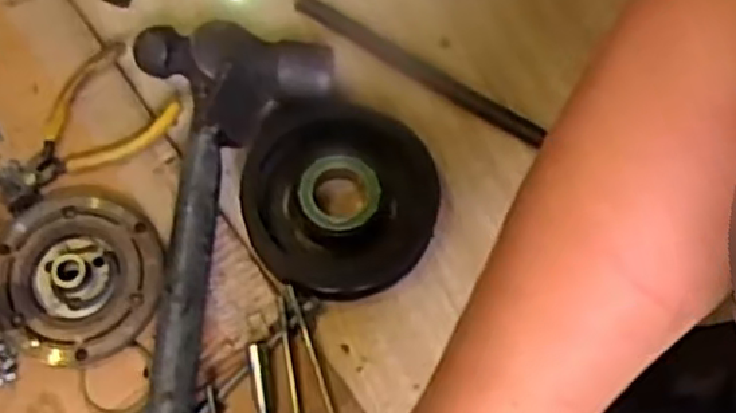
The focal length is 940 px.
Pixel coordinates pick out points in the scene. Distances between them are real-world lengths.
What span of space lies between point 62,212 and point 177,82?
10.9cm

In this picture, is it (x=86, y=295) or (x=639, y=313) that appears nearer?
(x=639, y=313)

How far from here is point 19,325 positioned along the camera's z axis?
515 millimetres

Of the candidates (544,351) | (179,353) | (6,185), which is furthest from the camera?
(6,185)

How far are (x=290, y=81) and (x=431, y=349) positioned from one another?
18.0 centimetres

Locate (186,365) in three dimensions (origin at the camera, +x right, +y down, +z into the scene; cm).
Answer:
(-9.7, 8.5, 49.7)

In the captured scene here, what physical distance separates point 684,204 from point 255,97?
0.324m

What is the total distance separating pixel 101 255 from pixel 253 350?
104mm

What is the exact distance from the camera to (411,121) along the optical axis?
585 mm

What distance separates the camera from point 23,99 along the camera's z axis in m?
0.573

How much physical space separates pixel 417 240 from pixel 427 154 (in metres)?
0.054

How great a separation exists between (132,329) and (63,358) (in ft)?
0.130

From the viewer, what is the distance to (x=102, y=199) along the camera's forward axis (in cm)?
53.9

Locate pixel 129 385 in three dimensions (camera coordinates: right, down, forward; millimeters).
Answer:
(-132, 99, 517)

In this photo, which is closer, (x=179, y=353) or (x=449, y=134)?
(x=179, y=353)

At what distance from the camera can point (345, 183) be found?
22.46 inches

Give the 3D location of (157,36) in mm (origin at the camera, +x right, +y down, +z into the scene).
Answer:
(-124, -100, 548)

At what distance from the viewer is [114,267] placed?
52.9 centimetres

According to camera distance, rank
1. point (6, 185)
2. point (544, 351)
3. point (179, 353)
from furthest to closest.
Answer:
point (6, 185)
point (179, 353)
point (544, 351)

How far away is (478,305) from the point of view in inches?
13.37

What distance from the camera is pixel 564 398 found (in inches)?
12.75

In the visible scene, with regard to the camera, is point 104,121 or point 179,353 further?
point 104,121

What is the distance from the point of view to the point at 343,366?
536 mm
